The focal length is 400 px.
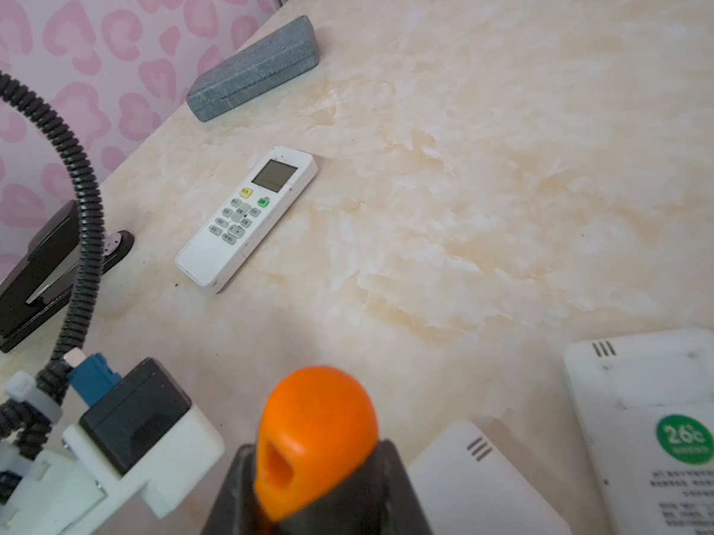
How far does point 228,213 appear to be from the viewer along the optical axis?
1.023 feet

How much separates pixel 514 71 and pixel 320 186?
0.17 metres

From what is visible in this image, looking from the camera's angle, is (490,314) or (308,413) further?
(490,314)

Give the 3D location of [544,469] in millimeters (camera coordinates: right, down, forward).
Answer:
(73, 75, 175)

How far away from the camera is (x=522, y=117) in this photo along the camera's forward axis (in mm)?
283

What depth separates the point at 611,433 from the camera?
0.527 ft

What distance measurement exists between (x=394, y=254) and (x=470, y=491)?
127 mm

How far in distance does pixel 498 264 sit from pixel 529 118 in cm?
11.2

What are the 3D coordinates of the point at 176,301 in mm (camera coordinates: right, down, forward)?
(-143, 25, 303)

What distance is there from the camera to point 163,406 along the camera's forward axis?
0.472 ft

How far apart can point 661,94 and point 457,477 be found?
0.783 feet

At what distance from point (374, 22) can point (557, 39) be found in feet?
0.67

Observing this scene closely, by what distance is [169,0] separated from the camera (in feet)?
1.73

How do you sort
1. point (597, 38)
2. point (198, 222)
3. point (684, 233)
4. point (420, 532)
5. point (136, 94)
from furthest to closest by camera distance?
point (136, 94) > point (198, 222) > point (597, 38) > point (684, 233) > point (420, 532)

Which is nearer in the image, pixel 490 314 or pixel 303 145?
pixel 490 314

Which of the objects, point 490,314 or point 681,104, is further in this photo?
point 681,104

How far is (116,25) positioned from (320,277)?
0.49 m

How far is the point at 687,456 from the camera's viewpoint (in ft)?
0.49

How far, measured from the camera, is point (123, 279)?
13.60 inches

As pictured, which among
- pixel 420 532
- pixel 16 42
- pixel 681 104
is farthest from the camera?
pixel 16 42

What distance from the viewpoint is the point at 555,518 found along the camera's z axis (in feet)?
0.52

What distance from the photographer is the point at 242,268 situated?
297 mm

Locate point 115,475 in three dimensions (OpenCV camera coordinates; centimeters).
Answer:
(-8.4, 6.7, 13.4)
